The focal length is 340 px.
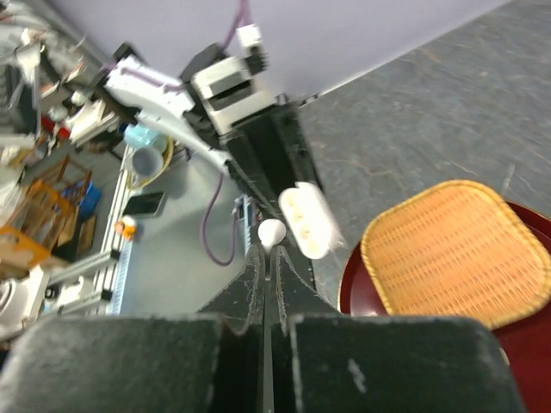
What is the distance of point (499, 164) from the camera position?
49.7 cm

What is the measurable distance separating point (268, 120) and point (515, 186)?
15.25 inches

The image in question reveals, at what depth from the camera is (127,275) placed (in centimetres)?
80.1

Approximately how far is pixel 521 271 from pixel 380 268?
166mm

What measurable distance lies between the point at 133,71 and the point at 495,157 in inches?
22.25

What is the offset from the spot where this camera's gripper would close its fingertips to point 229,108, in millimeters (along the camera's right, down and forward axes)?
(-37, -106, 144)

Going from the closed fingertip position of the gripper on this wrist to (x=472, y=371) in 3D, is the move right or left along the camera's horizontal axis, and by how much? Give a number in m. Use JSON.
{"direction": "right", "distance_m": 0.020}

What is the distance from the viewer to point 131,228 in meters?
0.85

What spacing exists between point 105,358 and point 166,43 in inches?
32.00

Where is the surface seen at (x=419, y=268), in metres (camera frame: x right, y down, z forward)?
(0.203, 0.086, 0.467)

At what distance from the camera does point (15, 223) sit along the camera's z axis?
7.182ft

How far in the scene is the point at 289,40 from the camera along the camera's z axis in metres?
0.74

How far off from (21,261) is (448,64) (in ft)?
8.16

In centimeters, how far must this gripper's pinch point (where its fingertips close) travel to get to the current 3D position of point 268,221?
1.6

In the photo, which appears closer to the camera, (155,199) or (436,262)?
(436,262)

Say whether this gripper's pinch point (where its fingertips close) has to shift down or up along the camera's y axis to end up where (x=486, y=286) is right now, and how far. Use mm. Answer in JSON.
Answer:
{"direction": "down", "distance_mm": 77}

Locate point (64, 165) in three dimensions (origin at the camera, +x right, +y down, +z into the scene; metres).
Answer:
(-1.717, -0.341, 2.731)

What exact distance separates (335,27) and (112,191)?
94.01 inches

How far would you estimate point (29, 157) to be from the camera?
12.321ft

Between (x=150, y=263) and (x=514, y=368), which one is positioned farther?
(x=150, y=263)

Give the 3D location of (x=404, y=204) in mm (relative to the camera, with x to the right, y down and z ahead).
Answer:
(195, -4, 502)

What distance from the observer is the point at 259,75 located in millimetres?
801

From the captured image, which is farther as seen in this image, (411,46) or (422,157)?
(411,46)

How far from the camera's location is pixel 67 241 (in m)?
2.47

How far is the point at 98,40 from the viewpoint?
0.71 m

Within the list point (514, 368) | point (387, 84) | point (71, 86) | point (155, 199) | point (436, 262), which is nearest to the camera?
point (514, 368)

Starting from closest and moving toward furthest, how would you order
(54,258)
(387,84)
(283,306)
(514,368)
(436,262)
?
(283,306)
(514,368)
(436,262)
(387,84)
(54,258)
